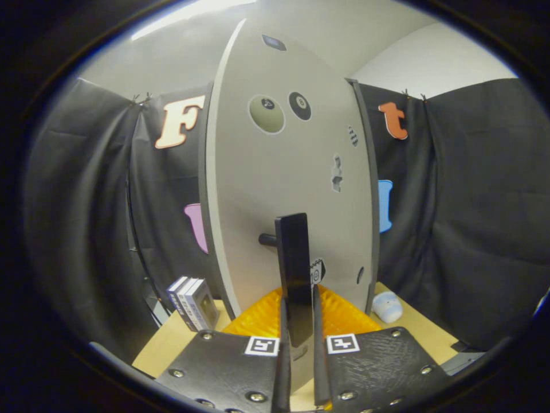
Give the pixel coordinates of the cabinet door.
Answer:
(287,189)

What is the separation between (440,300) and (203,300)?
130.4 cm

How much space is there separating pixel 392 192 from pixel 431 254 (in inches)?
21.04

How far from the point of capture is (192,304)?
1.709ft

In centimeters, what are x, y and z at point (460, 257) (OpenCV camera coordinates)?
(99.1, 31.0, 60.0)

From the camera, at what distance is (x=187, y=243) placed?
757 mm

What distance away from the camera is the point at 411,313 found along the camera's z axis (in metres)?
0.484

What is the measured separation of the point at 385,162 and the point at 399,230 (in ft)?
1.389

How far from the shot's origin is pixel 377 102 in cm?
78.4

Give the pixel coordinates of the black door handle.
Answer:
(295, 275)

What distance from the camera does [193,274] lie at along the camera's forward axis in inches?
29.95

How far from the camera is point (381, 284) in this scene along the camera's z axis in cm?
83.7

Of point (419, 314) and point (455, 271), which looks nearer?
point (419, 314)

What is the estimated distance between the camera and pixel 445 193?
29.38 inches

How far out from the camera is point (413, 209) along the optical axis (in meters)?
0.808

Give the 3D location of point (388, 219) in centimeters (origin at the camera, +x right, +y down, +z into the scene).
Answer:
(58.6, 7.4, 85.1)

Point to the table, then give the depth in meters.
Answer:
[425,327], 0.367 meters

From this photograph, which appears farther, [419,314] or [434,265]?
[434,265]

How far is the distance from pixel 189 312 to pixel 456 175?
1.457 meters
